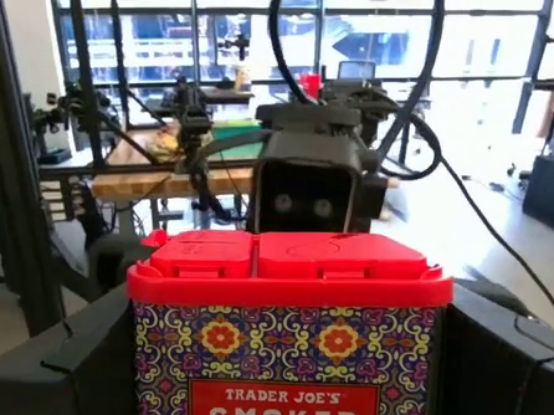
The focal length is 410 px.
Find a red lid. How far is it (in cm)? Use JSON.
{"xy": [214, 267], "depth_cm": 8.0}
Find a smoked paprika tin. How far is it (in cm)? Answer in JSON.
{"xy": [288, 318], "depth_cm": 7.5}
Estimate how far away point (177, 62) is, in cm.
364.1
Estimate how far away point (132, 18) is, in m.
3.491
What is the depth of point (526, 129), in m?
4.095
